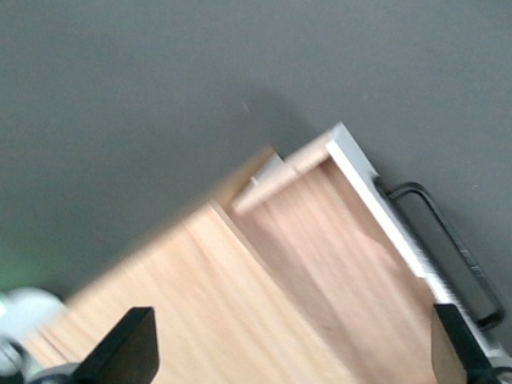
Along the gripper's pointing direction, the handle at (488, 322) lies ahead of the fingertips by 27.3 centimetres.
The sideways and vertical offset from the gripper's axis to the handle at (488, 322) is 16.4 centimetres to the right and 11.9 centimetres down.
